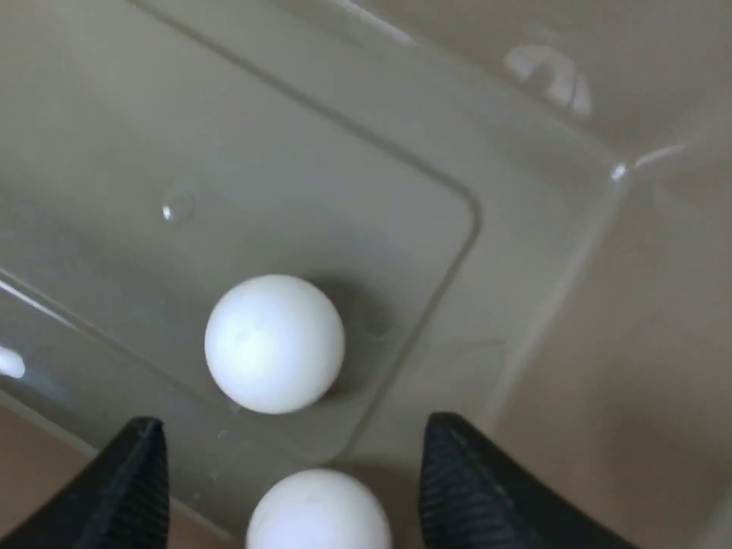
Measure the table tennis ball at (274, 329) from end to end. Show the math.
Physical size ≈ 3.8 cm
Endpoints: (274, 274), (274, 413)
Apparent size = 413 − 274 = 139 px
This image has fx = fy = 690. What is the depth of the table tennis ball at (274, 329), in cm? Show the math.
Depth = focal length × physical size ÷ apparent size = 690 × 3.8 ÷ 139 = 18.9 cm
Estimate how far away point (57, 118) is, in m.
0.223
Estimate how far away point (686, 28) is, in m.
0.168
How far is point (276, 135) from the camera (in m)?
0.219
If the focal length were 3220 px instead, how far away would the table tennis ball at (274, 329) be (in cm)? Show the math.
Depth = focal length × physical size ÷ apparent size = 3220 × 3.8 ÷ 139 = 88.0 cm
